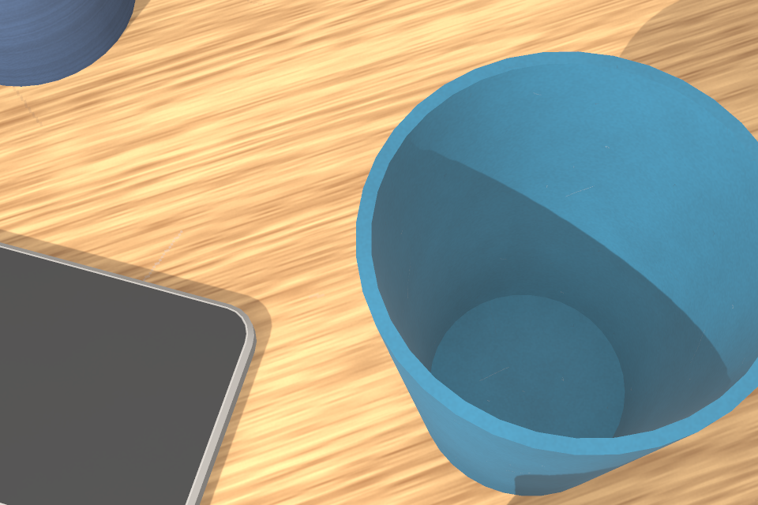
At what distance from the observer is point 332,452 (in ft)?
0.94

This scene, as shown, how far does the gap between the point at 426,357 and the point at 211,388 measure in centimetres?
6.0

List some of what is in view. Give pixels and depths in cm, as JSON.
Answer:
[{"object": "cup", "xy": [564, 265], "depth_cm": 28.1}]

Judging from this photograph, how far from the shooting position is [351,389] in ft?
0.96

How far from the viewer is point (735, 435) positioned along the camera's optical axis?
0.931 feet

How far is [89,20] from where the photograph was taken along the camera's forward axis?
32.6 cm

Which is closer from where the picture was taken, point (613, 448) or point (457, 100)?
point (613, 448)

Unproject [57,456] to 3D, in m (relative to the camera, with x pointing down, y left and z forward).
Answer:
(0.055, 0.086, 0.279)

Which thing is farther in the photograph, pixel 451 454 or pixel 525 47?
pixel 525 47

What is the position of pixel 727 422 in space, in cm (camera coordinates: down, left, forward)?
(4.7, -9.5, 28.5)

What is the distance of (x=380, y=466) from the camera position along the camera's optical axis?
283 millimetres

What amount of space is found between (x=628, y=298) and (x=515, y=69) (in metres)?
0.08

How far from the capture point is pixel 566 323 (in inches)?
11.59

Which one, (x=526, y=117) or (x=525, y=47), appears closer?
(x=526, y=117)

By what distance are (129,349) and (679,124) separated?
160 millimetres

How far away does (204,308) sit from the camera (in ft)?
0.97

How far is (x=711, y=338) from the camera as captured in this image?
0.23m

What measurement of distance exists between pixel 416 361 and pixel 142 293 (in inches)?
5.15
